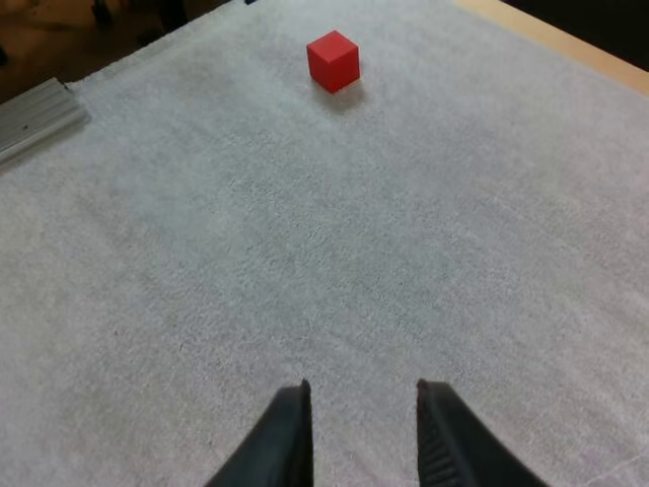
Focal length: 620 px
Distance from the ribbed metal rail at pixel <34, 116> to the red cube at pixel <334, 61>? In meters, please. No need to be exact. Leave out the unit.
0.32
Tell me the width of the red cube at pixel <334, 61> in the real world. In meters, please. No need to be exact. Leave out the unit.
0.06
